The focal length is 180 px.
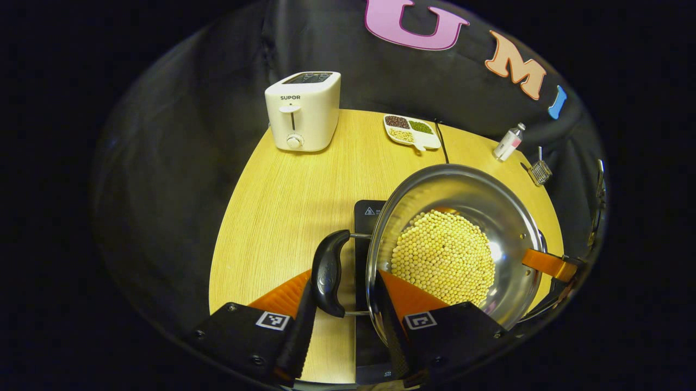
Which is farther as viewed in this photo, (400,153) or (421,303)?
(400,153)

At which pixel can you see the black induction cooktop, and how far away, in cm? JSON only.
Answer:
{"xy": [363, 217], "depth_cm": 22.4}

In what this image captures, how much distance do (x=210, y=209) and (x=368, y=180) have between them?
388 mm

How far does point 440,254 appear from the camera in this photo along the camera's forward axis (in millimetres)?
178

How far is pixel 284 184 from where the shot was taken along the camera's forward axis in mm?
295

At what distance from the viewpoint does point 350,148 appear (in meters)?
0.370

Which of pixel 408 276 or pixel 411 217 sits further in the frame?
pixel 411 217

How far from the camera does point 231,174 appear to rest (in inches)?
15.92

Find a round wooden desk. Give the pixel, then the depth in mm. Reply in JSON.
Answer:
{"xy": [272, 206], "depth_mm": 268}

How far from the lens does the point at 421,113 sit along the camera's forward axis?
0.515 m

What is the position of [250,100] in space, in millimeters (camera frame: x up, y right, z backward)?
(338, -298, -390)

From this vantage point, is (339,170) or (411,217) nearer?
(411,217)

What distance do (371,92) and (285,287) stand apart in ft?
1.970

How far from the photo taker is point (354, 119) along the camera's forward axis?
0.453m

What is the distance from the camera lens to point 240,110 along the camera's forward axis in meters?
0.365

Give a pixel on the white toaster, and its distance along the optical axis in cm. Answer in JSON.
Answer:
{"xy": [302, 111], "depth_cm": 25.6}

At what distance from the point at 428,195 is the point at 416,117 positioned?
1.614 ft

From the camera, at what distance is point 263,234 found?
0.237 metres

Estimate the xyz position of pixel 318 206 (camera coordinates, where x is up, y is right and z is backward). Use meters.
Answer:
(-0.016, -0.049, -0.277)
